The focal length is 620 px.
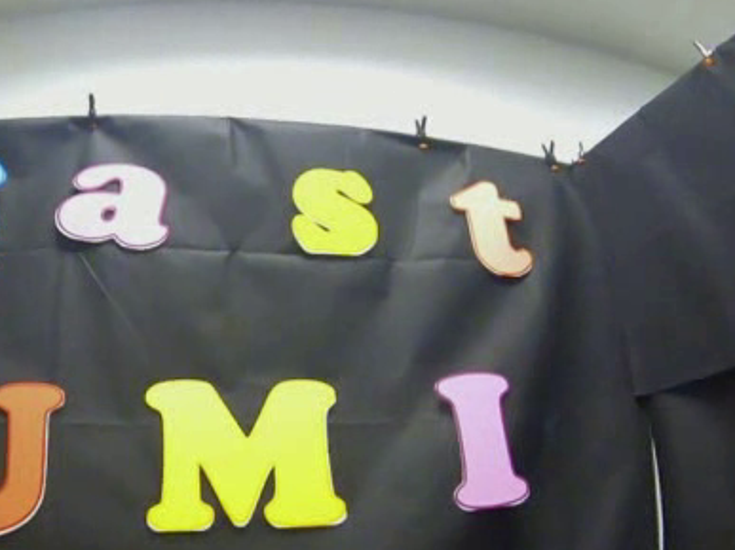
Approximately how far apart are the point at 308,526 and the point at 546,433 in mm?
515

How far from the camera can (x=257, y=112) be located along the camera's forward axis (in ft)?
4.824

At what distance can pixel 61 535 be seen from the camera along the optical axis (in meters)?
0.740

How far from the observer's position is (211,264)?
1.095 metres

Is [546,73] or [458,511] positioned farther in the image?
[546,73]

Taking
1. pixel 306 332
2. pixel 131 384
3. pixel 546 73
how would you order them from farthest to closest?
pixel 546 73
pixel 306 332
pixel 131 384

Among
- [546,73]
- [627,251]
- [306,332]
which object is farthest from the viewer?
[546,73]

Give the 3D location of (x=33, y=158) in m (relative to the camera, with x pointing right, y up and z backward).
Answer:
(-0.662, 0.319, -1.122)

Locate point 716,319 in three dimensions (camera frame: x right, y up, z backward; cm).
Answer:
(74.5, -4.3, -113.7)

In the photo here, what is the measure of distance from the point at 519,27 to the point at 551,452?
2338mm

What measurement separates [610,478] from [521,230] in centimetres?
65.2

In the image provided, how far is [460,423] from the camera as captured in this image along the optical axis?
40.82 inches

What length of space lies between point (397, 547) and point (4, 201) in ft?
3.388

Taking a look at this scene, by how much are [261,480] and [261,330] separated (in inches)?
11.91

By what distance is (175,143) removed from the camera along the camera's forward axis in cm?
124.3

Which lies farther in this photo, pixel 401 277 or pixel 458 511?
pixel 401 277

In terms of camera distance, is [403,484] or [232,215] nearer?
[403,484]

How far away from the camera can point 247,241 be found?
1.155 meters

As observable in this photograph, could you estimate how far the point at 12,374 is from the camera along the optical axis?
2.833 ft

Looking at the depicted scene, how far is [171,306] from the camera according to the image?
1024 mm

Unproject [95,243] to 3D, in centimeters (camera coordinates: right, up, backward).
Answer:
(-49.1, 8.5, -105.1)

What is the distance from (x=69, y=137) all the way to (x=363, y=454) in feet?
3.126

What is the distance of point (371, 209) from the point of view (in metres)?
1.294
